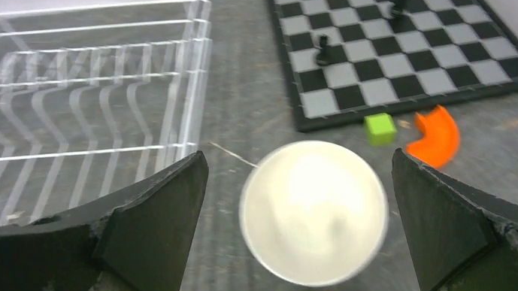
[request] I'd like to know the width of the green cube. Tell me briefly.
[reply] That'd be about 3.0cm.
[request] Say which is more distant from the camera: the green cube or the white bowl. Tell me briefly.
[reply] I'd go with the green cube.
